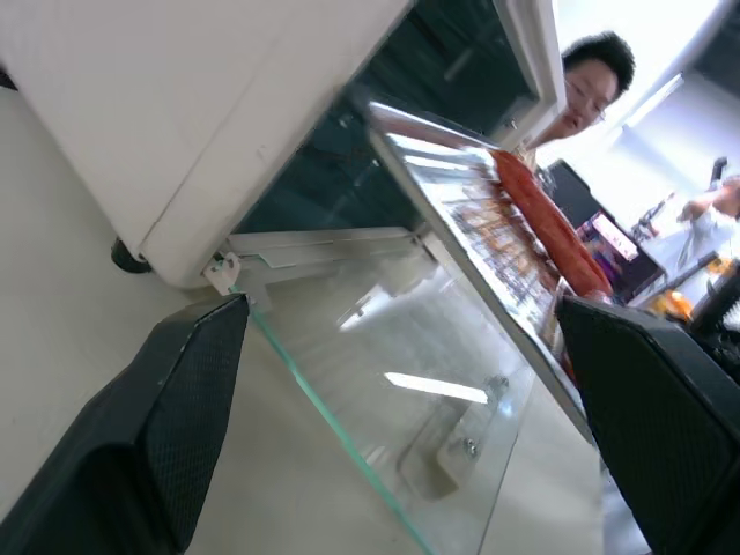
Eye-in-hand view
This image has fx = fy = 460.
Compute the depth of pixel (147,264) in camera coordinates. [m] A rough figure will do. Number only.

0.19

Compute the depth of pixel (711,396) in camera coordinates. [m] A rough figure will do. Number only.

0.06

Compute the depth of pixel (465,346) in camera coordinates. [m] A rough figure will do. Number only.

0.39

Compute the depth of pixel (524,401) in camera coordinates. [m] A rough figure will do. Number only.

0.40

